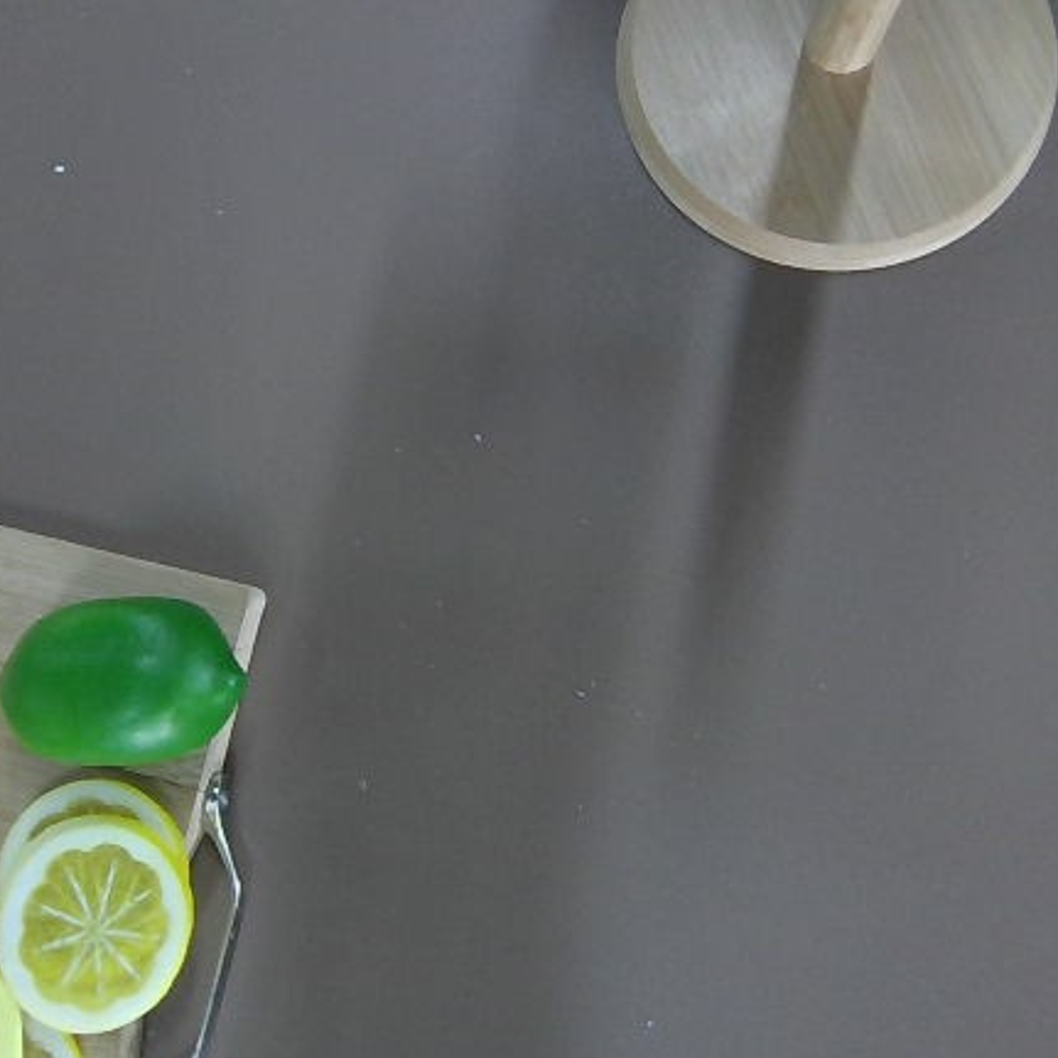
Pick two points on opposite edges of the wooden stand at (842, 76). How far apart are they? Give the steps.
Physical span ≈ 14.7 cm
Edge pixels: (619, 76), (1056, 76)
Span in the image = 1056 - 619 = 437 px
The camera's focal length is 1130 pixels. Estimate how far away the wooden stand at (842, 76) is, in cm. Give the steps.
Distance from the camera = focal length × physical span / span in the image = 1130 × 14.7 / 437 = 38.0 cm
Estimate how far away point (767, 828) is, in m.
0.357
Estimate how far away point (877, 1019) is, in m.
0.345
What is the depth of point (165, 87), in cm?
41.1
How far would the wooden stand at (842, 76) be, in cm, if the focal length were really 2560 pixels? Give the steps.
Distance from the camera = focal length × physical span / span in the image = 2560 × 14.7 / 437 = 86.1 cm
